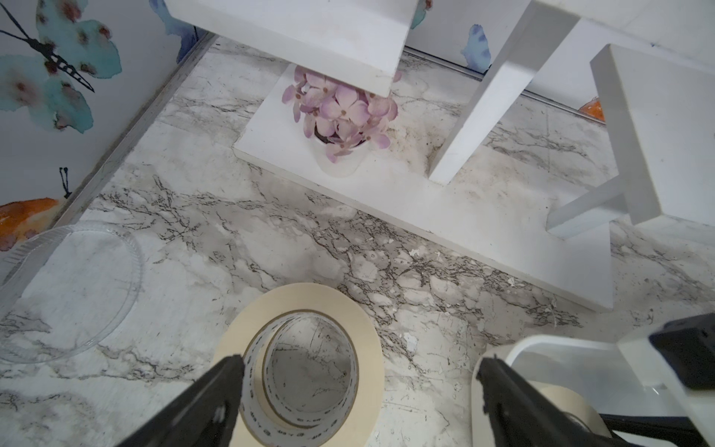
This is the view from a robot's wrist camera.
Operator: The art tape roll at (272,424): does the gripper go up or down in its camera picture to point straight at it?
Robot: down
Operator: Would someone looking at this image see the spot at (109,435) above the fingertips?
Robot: no
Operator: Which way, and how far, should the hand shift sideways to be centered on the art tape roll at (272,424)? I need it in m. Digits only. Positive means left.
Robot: 0.063
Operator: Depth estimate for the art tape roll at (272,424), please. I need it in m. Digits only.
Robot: 0.178
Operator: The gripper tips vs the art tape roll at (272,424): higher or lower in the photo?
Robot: higher
